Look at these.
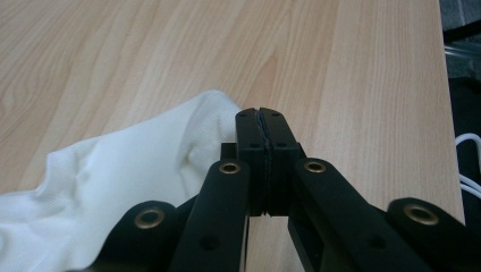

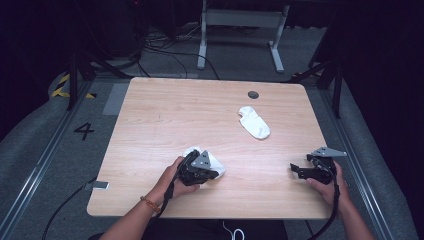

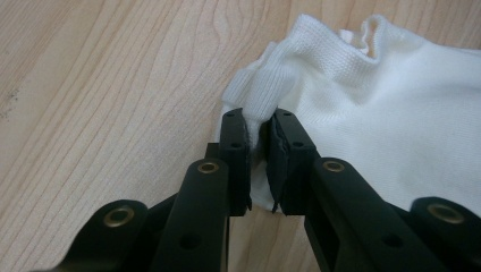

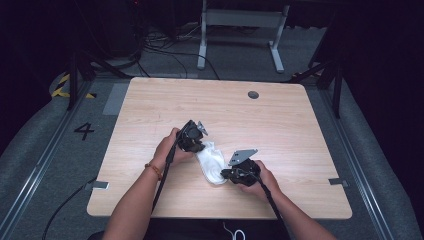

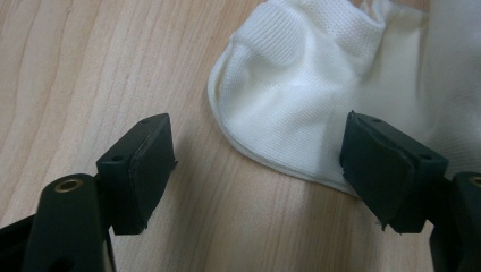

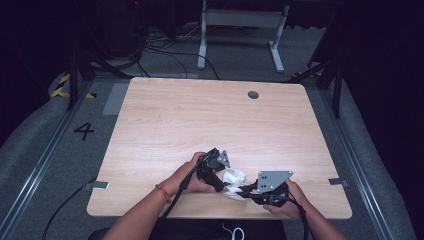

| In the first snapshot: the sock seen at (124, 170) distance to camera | 14 cm |
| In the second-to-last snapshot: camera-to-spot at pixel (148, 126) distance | 8 cm |
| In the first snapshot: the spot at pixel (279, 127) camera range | 10 cm |
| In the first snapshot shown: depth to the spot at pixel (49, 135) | 15 cm |
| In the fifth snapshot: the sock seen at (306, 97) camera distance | 10 cm |
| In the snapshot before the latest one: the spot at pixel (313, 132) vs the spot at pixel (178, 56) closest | the spot at pixel (313, 132) |
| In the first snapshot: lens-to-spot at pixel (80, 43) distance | 18 cm |
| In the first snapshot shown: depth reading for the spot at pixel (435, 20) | 20 cm |
